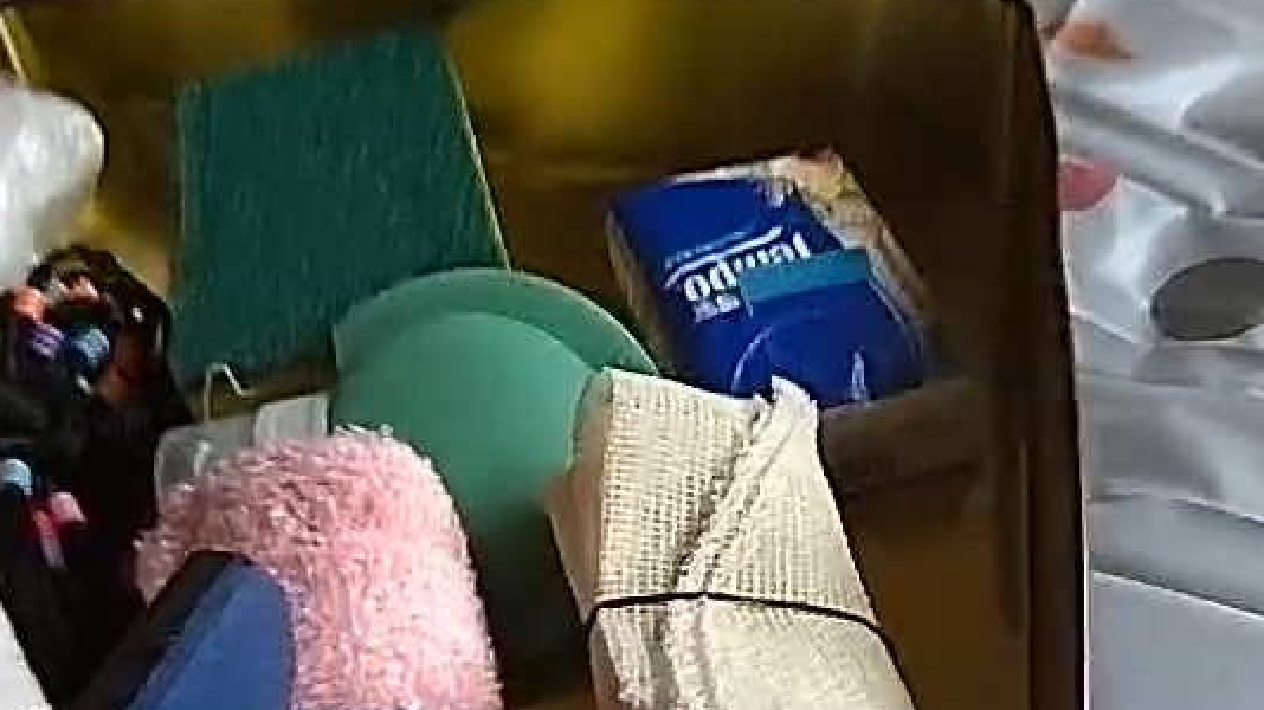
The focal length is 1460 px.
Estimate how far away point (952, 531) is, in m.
0.262
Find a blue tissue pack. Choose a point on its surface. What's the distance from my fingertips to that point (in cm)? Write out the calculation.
Where the fingertips would meet: at (831, 558), depth: about 12.9 cm
Blue tissue pack: at (756, 275), depth: about 27.5 cm
Forward = object depth - fingertip depth = 27.5 - 12.9 = 14.6 cm
Right of the fingertips: about -1.3 cm
Down from the fingertips: about -1.4 cm
Straight-line distance = sqrt(forward^2 + right^2 + down^2) = sqrt(14.6^2 + (-1.3)^2 + (-1.4)^2) = 14.7 cm
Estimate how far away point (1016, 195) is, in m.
0.318
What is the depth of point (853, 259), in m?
0.281
